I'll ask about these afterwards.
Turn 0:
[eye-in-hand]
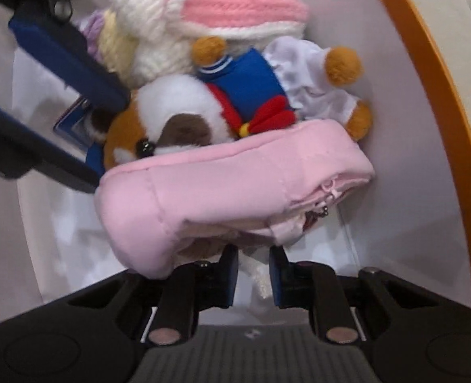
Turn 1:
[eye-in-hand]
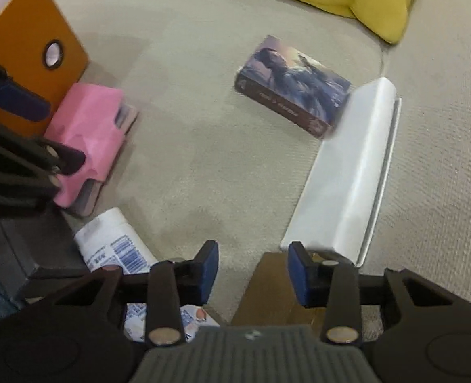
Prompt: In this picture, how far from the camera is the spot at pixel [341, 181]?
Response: 0.21 m.

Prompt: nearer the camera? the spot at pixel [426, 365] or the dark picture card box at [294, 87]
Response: The spot at pixel [426, 365].

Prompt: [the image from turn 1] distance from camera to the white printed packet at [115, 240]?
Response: 0.20 m.

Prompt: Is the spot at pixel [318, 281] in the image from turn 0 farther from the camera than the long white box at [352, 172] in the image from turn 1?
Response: No.

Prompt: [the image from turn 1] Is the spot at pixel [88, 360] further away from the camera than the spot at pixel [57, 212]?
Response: No.

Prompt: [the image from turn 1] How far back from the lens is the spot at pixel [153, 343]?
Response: 0.06 m.

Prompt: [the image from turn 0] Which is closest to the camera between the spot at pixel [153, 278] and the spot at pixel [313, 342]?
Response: The spot at pixel [313, 342].

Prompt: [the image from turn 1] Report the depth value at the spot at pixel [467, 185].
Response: 0.13 m.

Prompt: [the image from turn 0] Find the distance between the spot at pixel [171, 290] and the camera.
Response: 0.08 m.

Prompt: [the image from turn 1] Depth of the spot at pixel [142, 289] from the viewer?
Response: 0.09 m.

